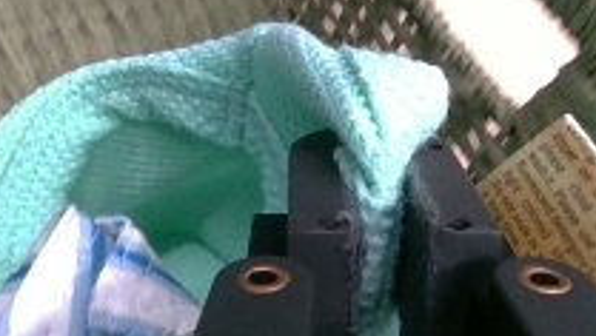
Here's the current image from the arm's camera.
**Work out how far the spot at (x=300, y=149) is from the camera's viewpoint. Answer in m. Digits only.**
0.099

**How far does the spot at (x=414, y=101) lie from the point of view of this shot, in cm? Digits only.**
10.1

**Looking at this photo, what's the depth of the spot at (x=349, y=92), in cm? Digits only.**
9.7

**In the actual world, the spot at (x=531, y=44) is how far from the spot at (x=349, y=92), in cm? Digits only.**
20.8

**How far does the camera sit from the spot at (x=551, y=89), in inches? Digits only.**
5.6

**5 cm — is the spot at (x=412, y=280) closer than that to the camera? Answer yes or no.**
no

